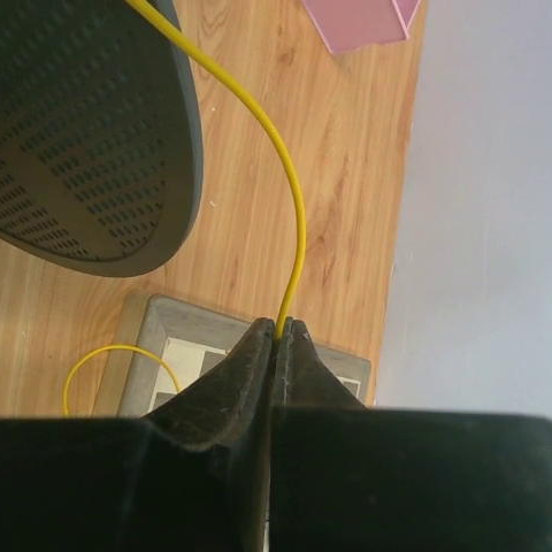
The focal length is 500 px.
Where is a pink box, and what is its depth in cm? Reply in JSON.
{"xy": [355, 23], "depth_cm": 40.6}
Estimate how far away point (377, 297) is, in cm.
55.7
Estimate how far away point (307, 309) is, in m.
0.449
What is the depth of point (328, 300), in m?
0.476
